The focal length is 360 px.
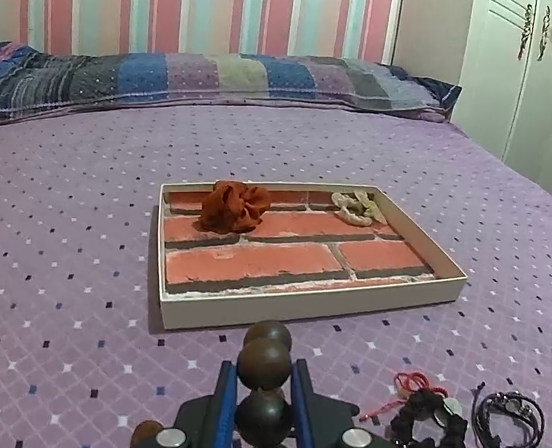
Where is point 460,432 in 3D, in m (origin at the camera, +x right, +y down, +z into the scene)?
(0.142, 0.149, 0.210)

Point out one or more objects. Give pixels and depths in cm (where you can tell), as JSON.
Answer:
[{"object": "white wardrobe", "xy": [541, 20]}, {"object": "shallow tray", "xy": [307, 302], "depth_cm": 31.5}, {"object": "striped pillow", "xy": [167, 82], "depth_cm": 104.7}, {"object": "cream scrunchie", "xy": [357, 206], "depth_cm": 52.6}, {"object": "rust-red scrunchie", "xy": [234, 206], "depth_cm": 42.9}, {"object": "brown wooden bead bracelet", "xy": [265, 406]}]

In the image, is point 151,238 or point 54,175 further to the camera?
point 54,175

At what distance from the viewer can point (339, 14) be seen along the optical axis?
1619mm

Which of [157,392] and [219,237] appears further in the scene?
[219,237]

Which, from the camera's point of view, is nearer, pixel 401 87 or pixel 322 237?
pixel 322 237

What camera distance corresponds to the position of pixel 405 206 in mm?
588

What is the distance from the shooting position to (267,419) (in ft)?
0.317

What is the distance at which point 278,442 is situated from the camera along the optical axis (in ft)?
0.323

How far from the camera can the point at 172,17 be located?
146.9 cm

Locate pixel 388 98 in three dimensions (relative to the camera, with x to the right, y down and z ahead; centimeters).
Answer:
(43.6, -49.7, 130.0)

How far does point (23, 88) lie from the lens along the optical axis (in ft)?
3.068

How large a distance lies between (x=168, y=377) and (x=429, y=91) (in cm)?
152.6

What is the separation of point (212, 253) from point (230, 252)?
0.020m

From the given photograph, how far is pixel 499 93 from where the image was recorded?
1342 mm

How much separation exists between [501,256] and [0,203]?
80.4 cm

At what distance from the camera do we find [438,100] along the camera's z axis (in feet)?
4.429

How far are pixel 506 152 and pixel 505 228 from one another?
4.037 ft
